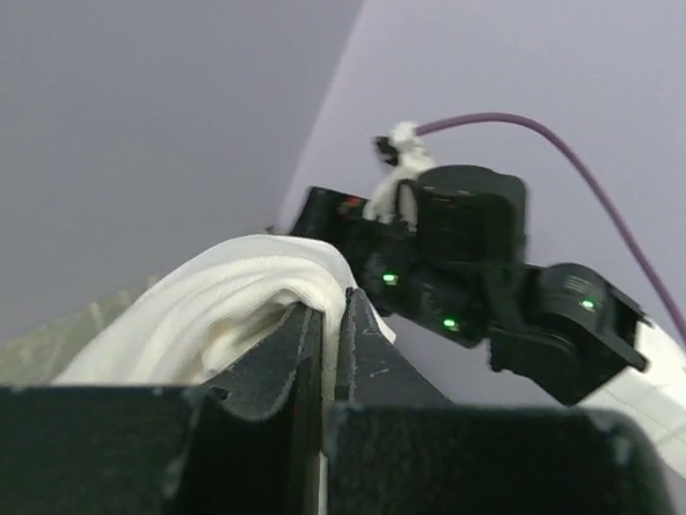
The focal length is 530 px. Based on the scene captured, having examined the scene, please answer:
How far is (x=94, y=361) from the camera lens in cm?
15.3

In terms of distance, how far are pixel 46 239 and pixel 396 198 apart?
0.429 meters

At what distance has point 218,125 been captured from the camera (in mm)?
691

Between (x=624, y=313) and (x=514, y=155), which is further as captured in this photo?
(x=514, y=155)

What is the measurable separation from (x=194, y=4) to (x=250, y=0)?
0.075 meters

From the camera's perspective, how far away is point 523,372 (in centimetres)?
32.6

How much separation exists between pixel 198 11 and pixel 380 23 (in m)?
0.279

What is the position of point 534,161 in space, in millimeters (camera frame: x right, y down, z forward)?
(244, -121, 661)

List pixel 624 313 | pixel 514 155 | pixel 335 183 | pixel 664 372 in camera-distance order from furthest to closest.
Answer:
pixel 335 183
pixel 514 155
pixel 624 313
pixel 664 372

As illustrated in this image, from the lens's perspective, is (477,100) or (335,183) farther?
(335,183)

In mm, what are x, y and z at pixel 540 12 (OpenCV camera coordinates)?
(229, -283, 593)

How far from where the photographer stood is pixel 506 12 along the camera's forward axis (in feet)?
2.019

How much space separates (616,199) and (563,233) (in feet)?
0.263

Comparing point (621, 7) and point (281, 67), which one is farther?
point (281, 67)

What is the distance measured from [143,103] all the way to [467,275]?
0.415 m

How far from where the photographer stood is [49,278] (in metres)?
0.650

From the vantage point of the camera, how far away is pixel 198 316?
5.61 inches

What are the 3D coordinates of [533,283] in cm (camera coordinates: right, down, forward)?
(12.4, 1.7, 34.2)

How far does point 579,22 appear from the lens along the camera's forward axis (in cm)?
57.2

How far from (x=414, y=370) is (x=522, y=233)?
273 millimetres

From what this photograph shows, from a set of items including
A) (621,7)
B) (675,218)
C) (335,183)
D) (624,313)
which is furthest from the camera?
(335,183)

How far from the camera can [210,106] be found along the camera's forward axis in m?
0.652

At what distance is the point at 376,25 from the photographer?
2.378 ft
